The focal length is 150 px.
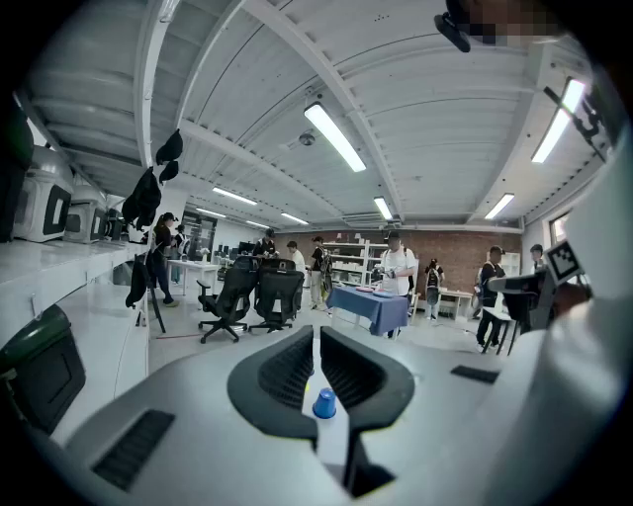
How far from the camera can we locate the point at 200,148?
207.4cm

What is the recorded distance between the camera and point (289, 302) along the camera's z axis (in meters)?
1.767

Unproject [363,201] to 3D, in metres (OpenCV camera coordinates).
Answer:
(1.317, -1.399, 3.813)

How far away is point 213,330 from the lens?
1.473 m

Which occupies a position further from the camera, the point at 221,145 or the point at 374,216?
the point at 374,216

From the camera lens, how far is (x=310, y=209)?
16.316ft

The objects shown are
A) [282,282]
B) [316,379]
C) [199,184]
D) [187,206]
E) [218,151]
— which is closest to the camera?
[316,379]

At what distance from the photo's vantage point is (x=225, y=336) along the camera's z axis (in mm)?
1599

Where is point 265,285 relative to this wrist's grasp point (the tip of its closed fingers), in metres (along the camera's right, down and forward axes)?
(-0.568, 0.318, 1.522)

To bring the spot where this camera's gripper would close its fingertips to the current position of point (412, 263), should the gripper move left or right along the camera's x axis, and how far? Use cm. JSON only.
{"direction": "right", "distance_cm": 132.1}

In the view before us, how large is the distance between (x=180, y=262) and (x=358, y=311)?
122.01 inches

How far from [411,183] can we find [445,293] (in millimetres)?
2934

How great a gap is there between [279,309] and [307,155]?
8.215 feet

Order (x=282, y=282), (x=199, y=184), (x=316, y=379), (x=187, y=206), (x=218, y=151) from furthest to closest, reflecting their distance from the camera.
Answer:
(x=187, y=206) > (x=199, y=184) > (x=218, y=151) > (x=282, y=282) > (x=316, y=379)

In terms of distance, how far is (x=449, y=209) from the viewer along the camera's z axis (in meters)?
3.070

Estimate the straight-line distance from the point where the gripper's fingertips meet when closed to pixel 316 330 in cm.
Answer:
247.3

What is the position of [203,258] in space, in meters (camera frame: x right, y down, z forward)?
(-2.047, 0.107, 2.370)

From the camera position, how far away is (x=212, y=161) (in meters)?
2.522

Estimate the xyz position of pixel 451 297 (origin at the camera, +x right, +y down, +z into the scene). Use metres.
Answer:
(3.810, 1.268, 3.203)

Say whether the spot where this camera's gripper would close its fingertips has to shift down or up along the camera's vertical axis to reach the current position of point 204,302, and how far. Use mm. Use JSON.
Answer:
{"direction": "down", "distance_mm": 530}

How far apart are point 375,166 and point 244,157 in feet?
7.657

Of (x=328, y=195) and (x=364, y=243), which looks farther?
(x=364, y=243)

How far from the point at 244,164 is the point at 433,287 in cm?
505.8

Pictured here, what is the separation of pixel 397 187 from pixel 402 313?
2.602m

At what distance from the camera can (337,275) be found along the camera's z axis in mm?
5093

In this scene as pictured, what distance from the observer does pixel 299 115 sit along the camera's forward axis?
151.5 cm

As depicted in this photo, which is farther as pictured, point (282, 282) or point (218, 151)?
point (218, 151)
